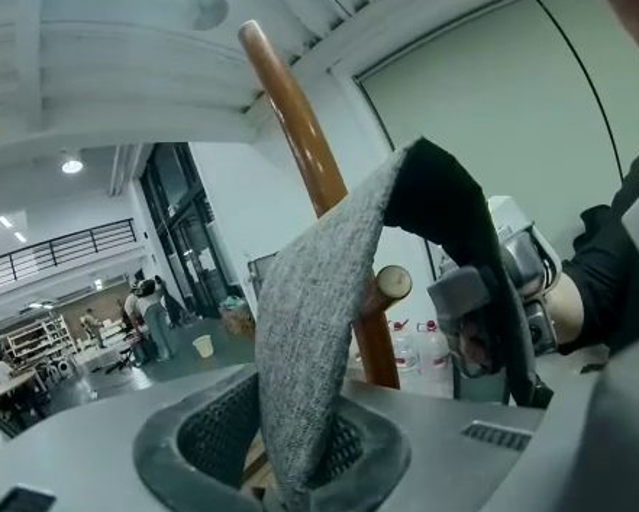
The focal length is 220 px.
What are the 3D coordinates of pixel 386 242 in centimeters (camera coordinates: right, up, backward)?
(56.0, 10.9, -186.9)

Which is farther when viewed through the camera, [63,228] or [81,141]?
[63,228]

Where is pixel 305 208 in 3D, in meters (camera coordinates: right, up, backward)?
(-0.135, 0.476, -2.158)

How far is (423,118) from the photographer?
1609 mm

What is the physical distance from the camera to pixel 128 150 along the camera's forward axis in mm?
3497

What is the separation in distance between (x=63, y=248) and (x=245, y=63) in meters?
5.987

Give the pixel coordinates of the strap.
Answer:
[322,314]

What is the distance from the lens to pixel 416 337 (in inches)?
69.30

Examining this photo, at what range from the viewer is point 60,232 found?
2938 millimetres

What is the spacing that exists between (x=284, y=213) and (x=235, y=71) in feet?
4.700

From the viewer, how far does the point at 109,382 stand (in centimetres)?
215.9

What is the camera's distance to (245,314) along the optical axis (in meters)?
3.116

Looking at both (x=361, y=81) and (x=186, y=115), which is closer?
(x=186, y=115)

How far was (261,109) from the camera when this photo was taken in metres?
1.959

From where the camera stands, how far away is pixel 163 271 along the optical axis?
4.465 meters

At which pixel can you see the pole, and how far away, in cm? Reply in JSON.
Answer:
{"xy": [297, 125], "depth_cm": 17.2}

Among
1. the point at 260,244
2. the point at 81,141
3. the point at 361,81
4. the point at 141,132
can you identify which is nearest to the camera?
the point at 81,141

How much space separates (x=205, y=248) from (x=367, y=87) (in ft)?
12.036

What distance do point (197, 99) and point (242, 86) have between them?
43.2 cm
